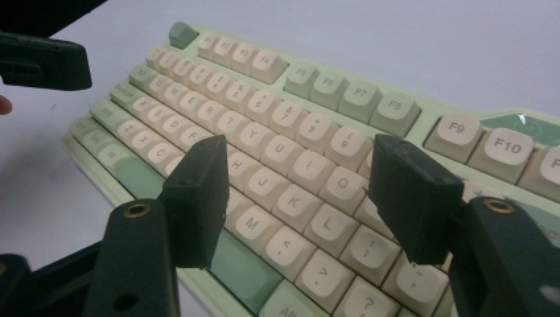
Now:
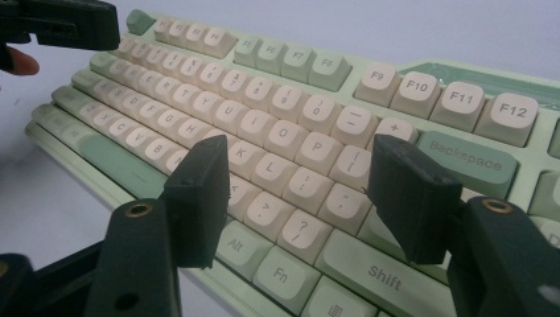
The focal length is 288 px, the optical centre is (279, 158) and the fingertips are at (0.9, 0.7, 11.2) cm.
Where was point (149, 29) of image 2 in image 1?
[192, 43]
